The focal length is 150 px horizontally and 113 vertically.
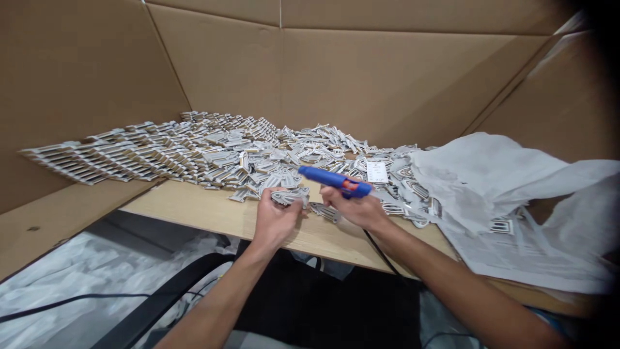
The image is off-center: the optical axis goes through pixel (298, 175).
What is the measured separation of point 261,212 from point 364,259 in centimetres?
20.2

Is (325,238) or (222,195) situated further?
(222,195)

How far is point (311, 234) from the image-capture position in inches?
11.38

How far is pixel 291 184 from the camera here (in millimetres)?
357

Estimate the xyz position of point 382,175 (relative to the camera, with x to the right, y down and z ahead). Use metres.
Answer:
(0.222, 0.001, 0.404)

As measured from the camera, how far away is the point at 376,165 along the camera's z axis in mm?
429

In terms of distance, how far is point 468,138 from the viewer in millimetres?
413

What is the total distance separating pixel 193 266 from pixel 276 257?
205 mm

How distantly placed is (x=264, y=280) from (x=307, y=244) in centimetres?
27.7

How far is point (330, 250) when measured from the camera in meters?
0.26

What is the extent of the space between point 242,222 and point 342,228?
19.8cm

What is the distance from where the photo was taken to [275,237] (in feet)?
0.74

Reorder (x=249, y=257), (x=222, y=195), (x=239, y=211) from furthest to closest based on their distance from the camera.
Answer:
(x=222, y=195), (x=239, y=211), (x=249, y=257)

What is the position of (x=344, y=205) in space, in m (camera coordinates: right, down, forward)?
(0.064, 0.055, 0.215)

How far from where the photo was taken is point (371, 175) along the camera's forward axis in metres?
0.41

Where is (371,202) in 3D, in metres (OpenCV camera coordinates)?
(0.103, 0.049, 0.215)

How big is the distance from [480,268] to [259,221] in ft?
1.22

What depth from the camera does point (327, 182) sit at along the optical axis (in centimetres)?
20.8

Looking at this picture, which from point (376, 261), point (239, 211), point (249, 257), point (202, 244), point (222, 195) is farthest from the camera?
point (202, 244)

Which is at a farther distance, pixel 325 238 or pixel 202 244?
pixel 202 244

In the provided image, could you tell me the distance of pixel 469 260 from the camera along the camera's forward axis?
25.9cm

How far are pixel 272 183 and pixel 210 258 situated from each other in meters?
0.28
